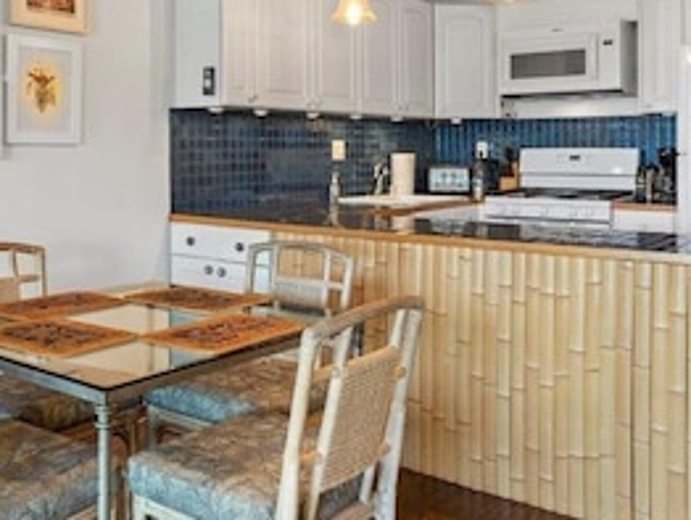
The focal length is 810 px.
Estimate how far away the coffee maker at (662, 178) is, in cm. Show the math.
Edge pixels: (664, 146), (663, 203)
Physical size ≈ 32.5 cm
Size in the image = sqrt((664 - 663)^2 + (203 - 146)^2) = 57 px
Distance = focal length * physical size / size in the image = 810 * 32.5 / 57 = 461.8 cm
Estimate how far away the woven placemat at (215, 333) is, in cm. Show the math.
Edge pixels: (150, 342), (298, 323)
Physical size ≈ 36.7 cm
Size in the image = sqrt((298 - 150)^2 + (342 - 323)^2) = 149 px
Distance = focal length * physical size / size in the image = 810 * 36.7 / 149 = 199.5 cm
